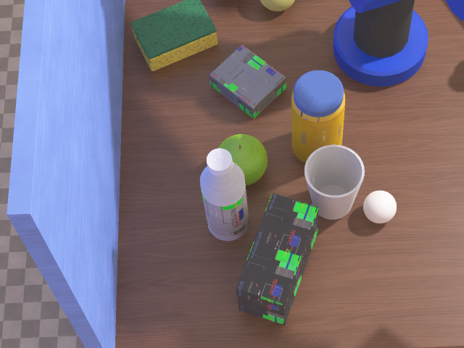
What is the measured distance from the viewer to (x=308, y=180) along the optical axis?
4.213ft

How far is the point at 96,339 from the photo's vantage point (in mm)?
1174

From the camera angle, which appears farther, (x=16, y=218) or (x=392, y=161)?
(x=392, y=161)

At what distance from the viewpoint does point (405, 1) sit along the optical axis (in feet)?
4.341

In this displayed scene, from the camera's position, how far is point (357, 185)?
1.277 m

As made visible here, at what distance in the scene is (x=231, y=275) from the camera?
52.24 inches

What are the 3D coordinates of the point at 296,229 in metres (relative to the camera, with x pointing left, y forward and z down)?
(-0.080, 1.267, 0.068)

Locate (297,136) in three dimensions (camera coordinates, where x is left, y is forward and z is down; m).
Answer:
(-0.085, 1.340, -0.049)

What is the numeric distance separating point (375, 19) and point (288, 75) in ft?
0.546

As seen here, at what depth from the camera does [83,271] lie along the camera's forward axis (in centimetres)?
110.7

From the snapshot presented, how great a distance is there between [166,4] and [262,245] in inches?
17.91

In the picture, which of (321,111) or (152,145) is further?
(152,145)

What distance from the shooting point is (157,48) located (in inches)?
57.13

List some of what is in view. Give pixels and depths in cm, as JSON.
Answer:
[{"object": "cup", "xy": [333, 179], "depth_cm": 136.3}, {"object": "ball", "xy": [380, 206], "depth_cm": 131.4}]

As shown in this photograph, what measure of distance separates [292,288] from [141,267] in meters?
0.209

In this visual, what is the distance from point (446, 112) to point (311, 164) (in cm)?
23.6

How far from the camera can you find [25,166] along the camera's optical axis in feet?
2.948

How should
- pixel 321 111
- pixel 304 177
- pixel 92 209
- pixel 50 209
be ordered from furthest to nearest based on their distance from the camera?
pixel 304 177 → pixel 321 111 → pixel 92 209 → pixel 50 209
